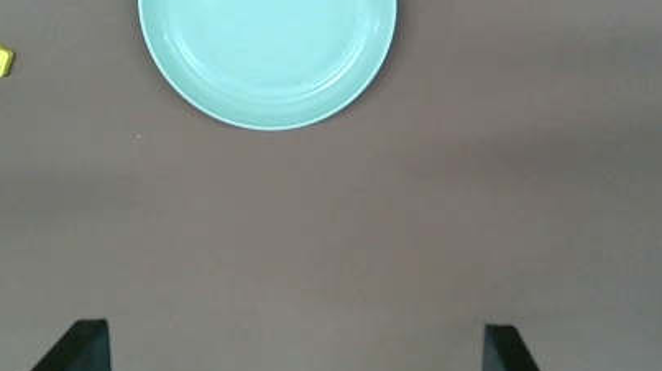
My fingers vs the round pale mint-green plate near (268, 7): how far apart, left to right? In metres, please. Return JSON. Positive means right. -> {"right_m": -0.046}
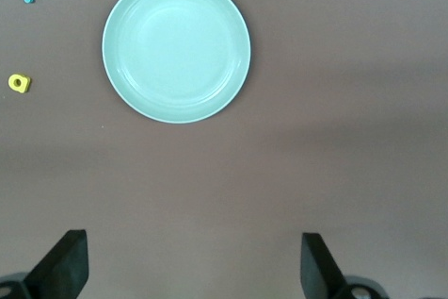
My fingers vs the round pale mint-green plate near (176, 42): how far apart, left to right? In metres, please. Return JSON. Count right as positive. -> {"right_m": -0.049}
